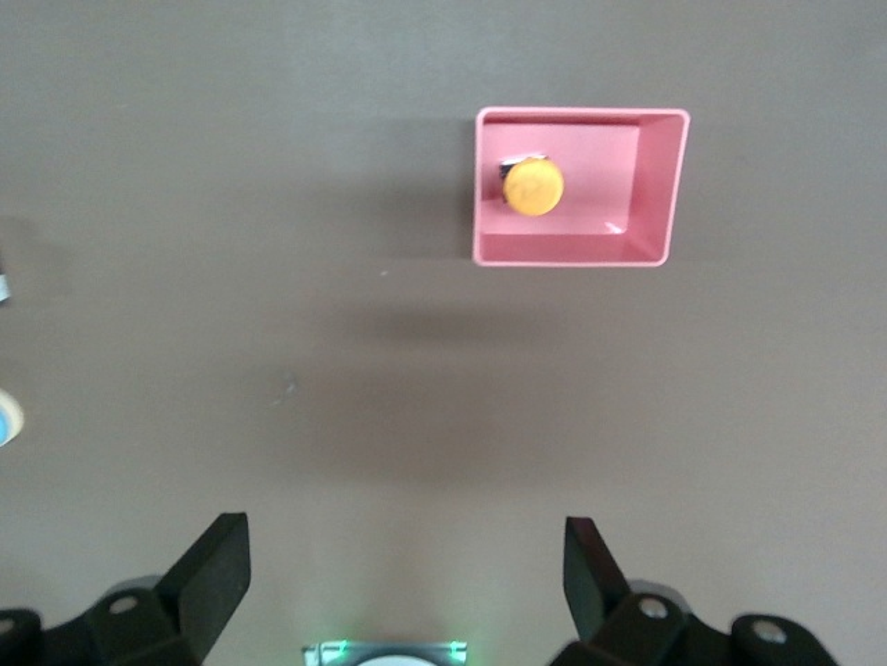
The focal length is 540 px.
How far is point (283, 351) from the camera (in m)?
0.493
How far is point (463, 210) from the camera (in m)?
0.449
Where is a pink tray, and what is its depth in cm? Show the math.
Location: (617, 156)
Edges: (476, 186), (677, 188)
Size in pixels = √((677 - 476)² + (188 - 186)²) = 201 px
True size ≈ 15.4 cm
Depth = focal length × true size / size in pixels = 540 × 15.4 / 201 = 41.4 cm
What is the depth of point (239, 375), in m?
0.501
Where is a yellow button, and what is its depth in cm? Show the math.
Location: (534, 181)
Edges: (503, 186), (563, 186)
Size in pixels = 563 - 503 = 60 px
True size ≈ 4.0 cm
Depth = focal length × true size / size in pixels = 540 × 4.0 / 60 = 36.0 cm
